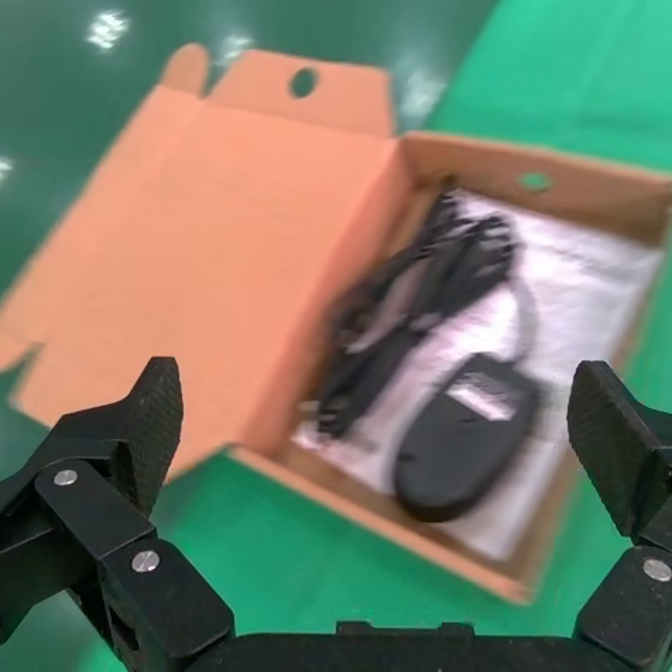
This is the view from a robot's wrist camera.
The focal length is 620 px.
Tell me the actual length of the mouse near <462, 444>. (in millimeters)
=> 101 millimeters
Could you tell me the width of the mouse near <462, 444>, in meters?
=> 0.06 meters
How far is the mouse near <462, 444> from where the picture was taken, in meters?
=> 0.35 meters
